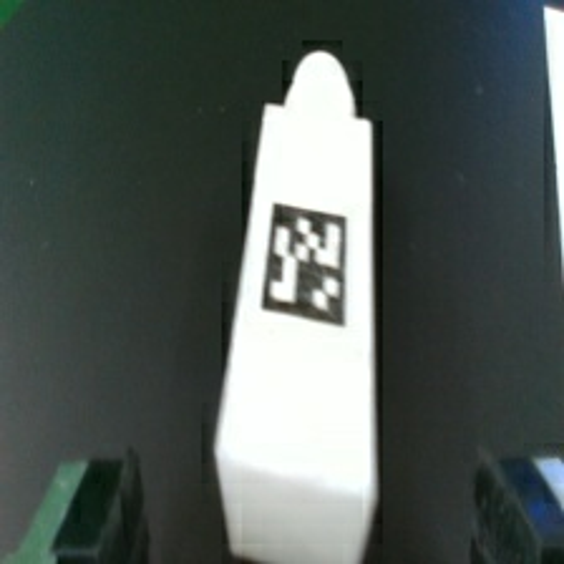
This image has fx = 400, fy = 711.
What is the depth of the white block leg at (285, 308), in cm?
9.0
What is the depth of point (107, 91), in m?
0.168
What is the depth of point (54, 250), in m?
0.137
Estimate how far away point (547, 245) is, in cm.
13.7
